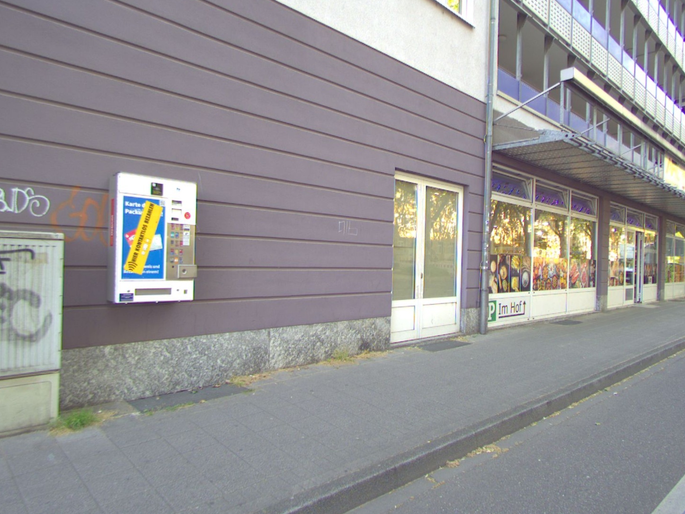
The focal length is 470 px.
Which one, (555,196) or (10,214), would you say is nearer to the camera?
(10,214)

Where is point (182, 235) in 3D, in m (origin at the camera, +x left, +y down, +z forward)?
(1.40, -0.18, 4.11)

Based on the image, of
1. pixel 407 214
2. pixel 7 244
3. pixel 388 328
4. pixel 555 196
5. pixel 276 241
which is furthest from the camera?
pixel 555 196

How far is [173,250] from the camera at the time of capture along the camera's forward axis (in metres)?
4.05

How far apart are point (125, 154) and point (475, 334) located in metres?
5.93

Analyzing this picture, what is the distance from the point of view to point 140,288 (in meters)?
3.91

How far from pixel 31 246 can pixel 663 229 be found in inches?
768

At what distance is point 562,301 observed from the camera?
11.0 metres

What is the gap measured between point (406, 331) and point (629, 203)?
36.0 ft

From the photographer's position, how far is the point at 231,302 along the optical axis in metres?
4.79

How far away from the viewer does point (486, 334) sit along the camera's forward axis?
7.93 m

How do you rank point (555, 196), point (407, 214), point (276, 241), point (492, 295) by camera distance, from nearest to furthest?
point (276, 241), point (407, 214), point (492, 295), point (555, 196)

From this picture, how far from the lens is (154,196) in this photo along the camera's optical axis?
3.99 metres

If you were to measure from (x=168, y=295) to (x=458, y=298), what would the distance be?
17.1 ft

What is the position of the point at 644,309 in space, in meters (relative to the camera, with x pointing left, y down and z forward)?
(-8.37, 1.38, 13.06)

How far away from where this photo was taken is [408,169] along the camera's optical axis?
6.86 m

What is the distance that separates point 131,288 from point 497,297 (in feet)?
22.4

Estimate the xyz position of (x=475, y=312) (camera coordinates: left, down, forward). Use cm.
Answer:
(-226, 91, 805)

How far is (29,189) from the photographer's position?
140 inches

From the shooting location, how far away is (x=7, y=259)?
3.22 m

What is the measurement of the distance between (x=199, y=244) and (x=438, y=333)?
434 cm

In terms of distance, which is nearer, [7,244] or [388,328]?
[7,244]

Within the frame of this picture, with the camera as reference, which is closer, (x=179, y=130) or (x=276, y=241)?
(x=179, y=130)
